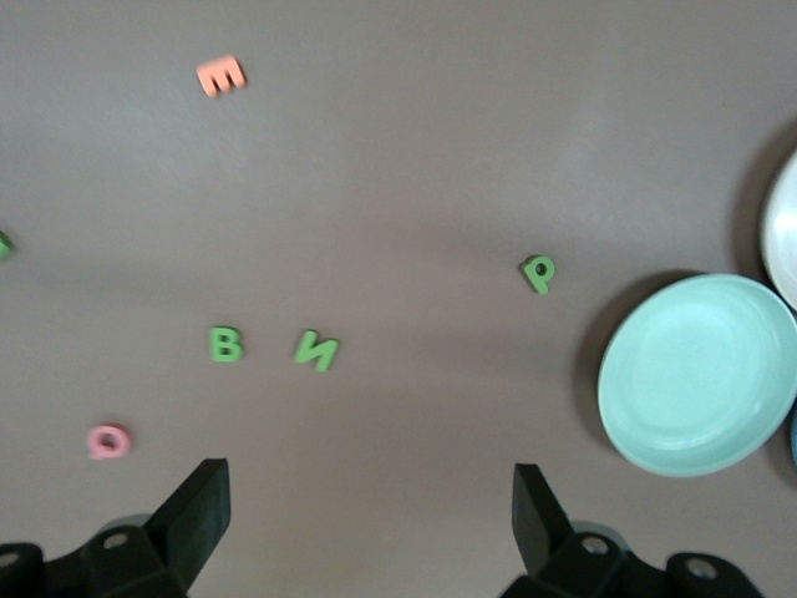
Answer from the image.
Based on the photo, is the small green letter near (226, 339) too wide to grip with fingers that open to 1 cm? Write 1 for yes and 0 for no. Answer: 1
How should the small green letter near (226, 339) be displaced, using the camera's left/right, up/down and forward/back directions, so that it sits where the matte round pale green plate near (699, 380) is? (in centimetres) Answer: 46.6 cm right, 4.6 cm down, 5.0 cm forward
